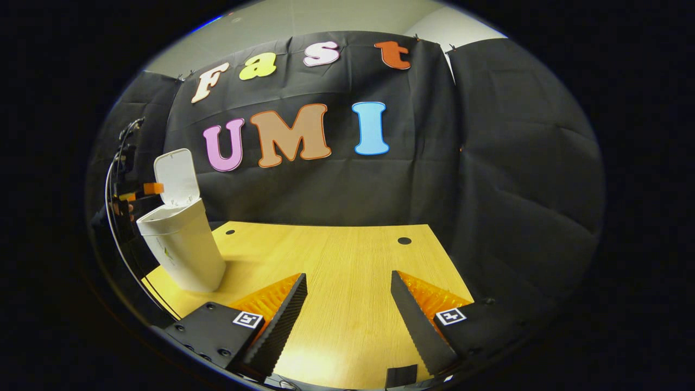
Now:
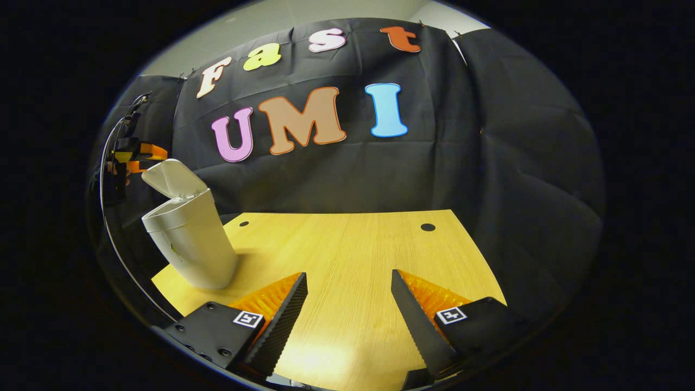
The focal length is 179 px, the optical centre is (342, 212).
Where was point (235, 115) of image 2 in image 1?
[227, 125]
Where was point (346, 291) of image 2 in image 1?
[326, 297]
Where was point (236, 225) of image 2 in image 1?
[223, 233]
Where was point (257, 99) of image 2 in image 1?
[249, 111]
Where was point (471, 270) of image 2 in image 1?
[443, 279]
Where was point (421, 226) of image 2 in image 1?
[398, 239]
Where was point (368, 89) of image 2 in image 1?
[355, 107]
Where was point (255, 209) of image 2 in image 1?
[241, 219]
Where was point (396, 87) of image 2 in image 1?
[382, 106]
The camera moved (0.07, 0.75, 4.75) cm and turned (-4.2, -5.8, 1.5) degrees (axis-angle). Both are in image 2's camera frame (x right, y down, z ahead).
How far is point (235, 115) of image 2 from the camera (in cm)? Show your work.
Match in image 1: (227, 125)
Lens distortion: too large to triangulate
Estimated depth ≈ 67.9 cm
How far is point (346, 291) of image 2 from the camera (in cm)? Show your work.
Match in image 1: (326, 297)
Lens distortion: too large to triangulate
Estimated depth ≈ 37.0 cm
